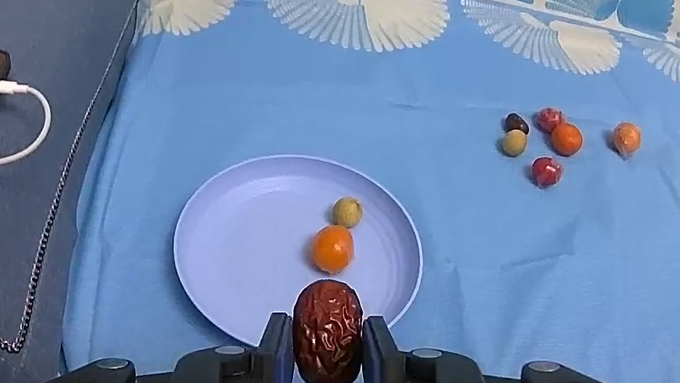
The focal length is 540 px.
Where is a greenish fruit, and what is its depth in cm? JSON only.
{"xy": [346, 212], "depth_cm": 46.7}
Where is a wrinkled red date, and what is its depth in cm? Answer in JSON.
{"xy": [328, 342], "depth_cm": 13.8}
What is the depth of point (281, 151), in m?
0.541
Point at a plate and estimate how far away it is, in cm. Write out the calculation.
Location: (230, 248)
Edges: (173, 264), (414, 226)
Span in the image = √((414 − 173)² + (264 − 226)²) = 244 px
Physical span ≈ 20.4 cm
Distance from the camera = focal length × physical span / span in the image = 540 × 20.4 / 244 = 45.1 cm
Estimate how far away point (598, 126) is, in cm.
63.5
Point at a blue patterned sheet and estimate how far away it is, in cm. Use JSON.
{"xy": [564, 263], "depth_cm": 47.1}
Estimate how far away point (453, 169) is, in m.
0.552
